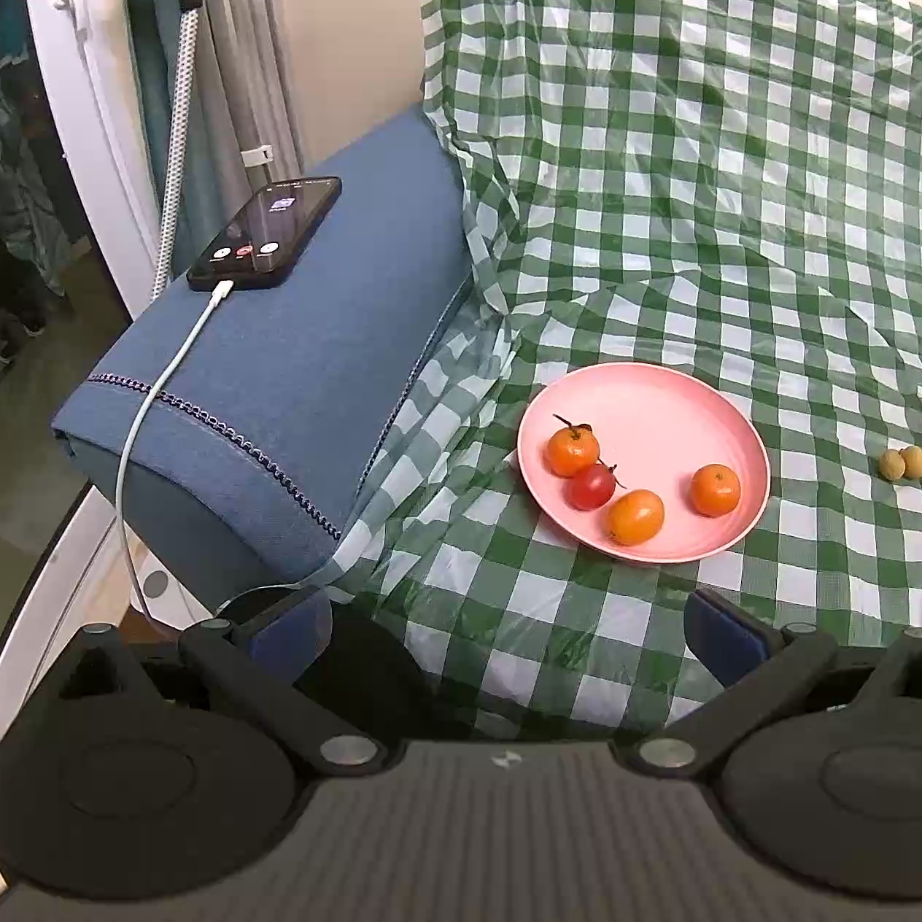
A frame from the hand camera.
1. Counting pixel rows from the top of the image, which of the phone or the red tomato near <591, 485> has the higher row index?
the red tomato
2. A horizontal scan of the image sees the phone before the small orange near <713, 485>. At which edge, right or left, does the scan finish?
right
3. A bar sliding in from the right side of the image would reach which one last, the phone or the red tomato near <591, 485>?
the phone
